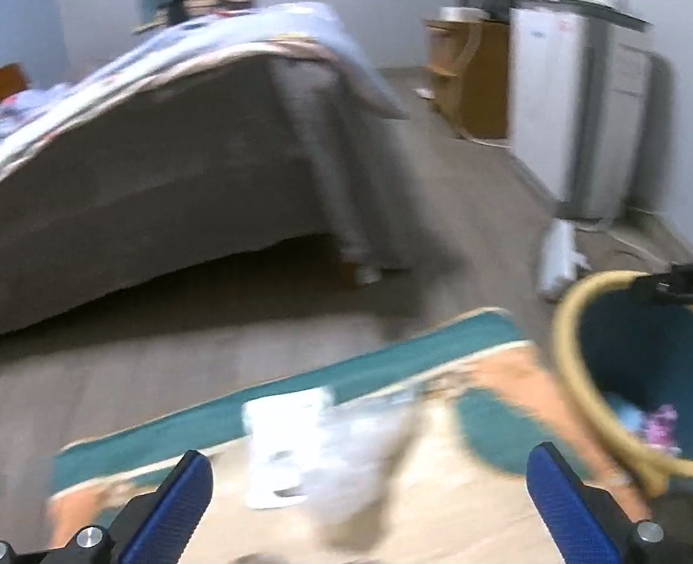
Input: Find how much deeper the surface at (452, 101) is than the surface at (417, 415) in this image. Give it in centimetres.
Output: 112.9
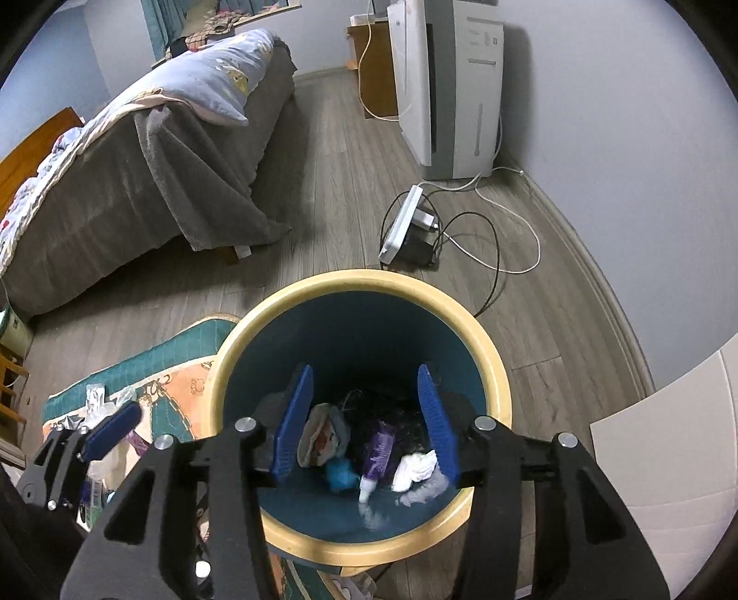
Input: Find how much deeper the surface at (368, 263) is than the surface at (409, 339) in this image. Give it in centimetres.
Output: 33.6
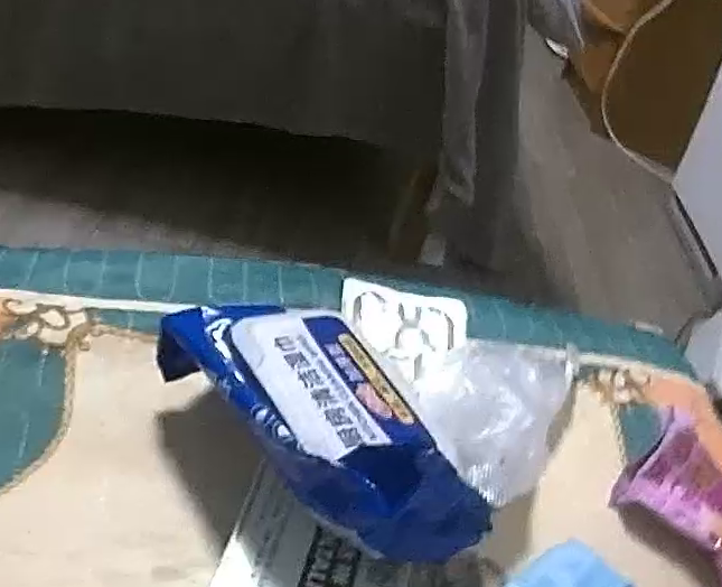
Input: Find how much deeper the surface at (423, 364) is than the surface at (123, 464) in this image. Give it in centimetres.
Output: 5.8
